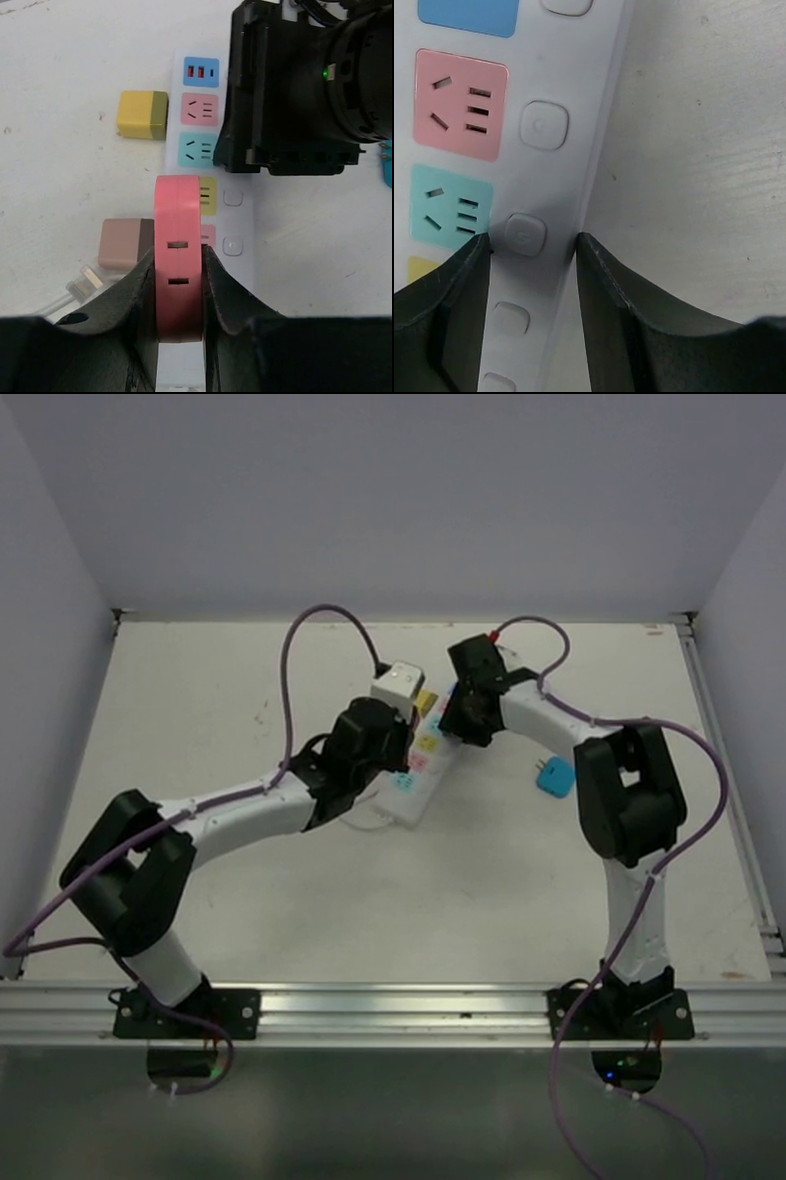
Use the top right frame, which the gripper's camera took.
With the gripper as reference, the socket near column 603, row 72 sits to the right.
